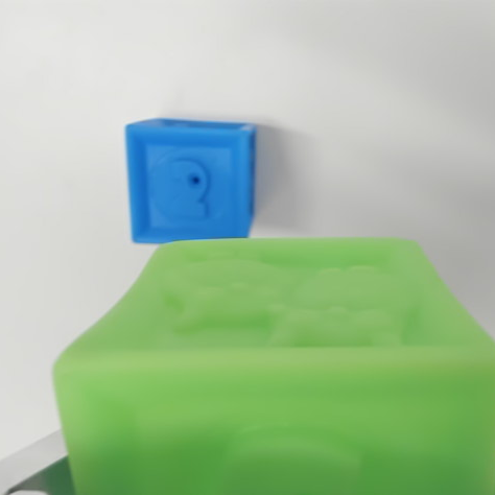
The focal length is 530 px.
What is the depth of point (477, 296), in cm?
30.9
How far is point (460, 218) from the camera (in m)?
0.297
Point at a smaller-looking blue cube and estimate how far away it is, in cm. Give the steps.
Location: (191, 169)
Edge pixels: (128, 181), (253, 181)
Size in the image = 253 - 128 = 125 px
Real size ≈ 5.6 cm
Distance = focal length · real size / size in the image = 530 · 5.6 / 125 = 23.7 cm
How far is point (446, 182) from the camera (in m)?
0.291
